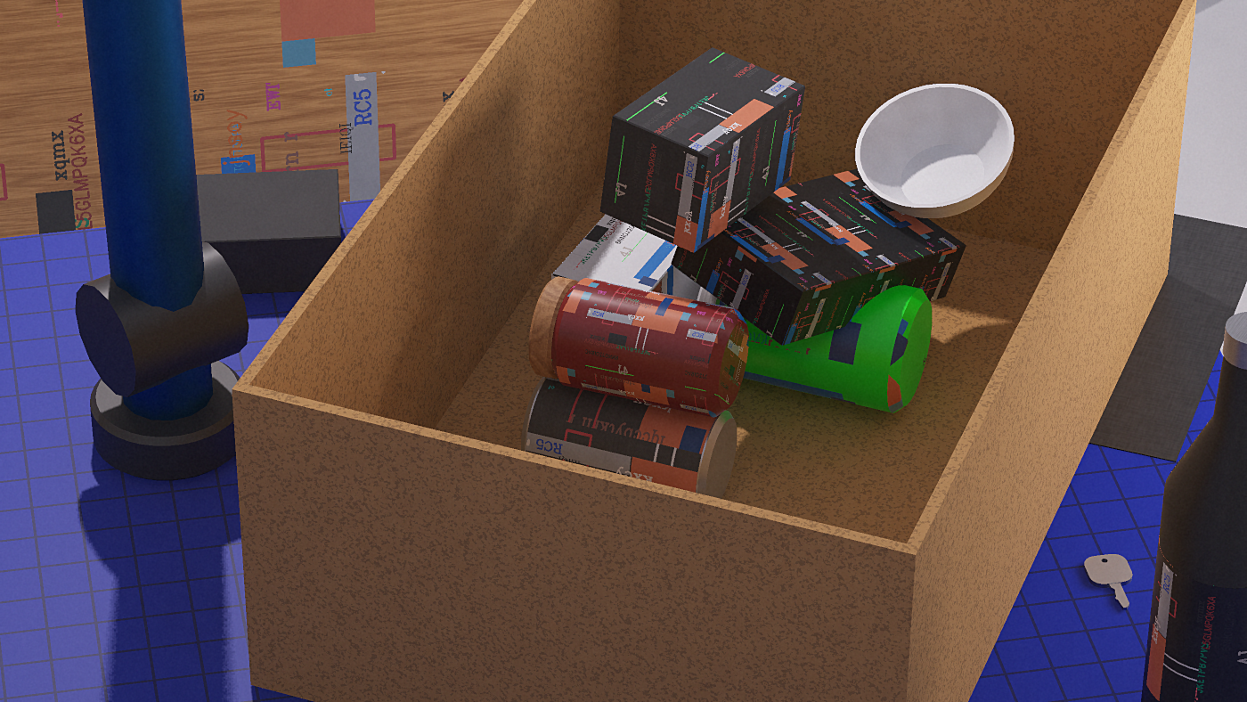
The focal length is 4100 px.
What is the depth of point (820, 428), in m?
2.619
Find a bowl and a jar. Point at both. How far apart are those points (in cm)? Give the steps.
Bowl: pixel (935, 150), depth ≈ 269.5 cm
Jar: pixel (639, 345), depth ≈ 248.7 cm
Offset in the image plane ≈ 23.4 cm
Depth offset = 269.5 − 248.7 = 20.8 cm
Total distance = √(offset in the image plane² + depth offset²) = √(23.4² + 20.8²) = 31.3 cm
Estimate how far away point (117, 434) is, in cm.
256.4
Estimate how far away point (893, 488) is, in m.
2.571
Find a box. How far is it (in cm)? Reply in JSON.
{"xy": [701, 149], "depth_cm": 249.4}
